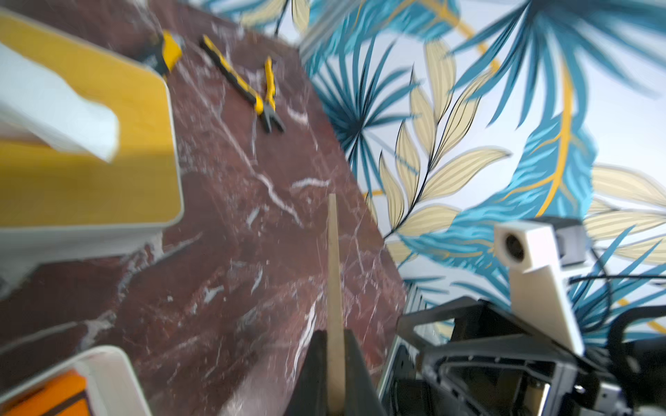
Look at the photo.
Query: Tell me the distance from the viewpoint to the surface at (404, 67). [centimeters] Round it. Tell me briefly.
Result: Approximately 57cm.
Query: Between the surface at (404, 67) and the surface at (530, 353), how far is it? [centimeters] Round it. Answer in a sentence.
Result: I'd say 59cm.
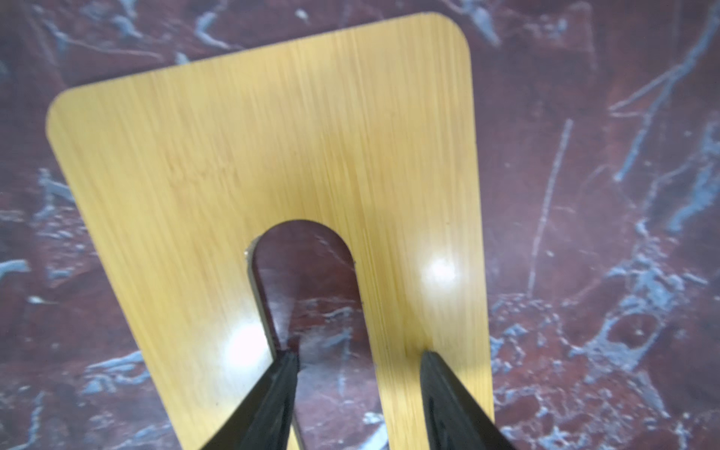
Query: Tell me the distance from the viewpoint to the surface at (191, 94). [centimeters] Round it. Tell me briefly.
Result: Approximately 8cm.
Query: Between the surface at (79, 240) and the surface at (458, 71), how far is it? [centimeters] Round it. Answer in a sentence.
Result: I'd say 14cm.
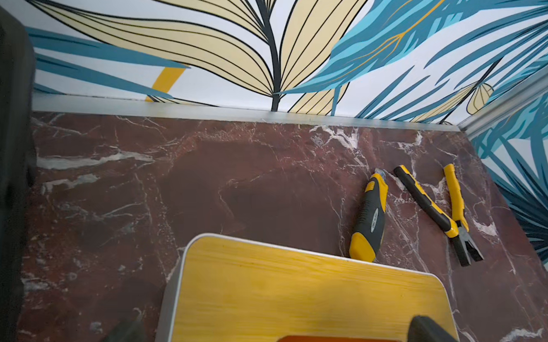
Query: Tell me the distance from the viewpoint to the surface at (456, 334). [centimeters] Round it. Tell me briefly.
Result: Approximately 21cm.
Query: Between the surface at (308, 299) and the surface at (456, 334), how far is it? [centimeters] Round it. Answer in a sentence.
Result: I'd say 13cm.
